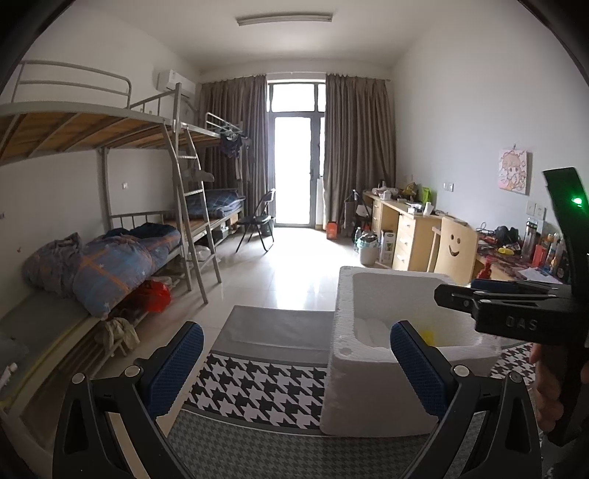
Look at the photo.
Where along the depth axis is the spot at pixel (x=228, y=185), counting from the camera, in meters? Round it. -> 3.56 m
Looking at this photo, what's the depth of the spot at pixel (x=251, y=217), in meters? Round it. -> 3.02 m
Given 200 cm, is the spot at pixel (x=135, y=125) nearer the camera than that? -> Yes
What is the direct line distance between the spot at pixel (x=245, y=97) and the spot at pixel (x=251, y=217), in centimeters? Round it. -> 213 cm
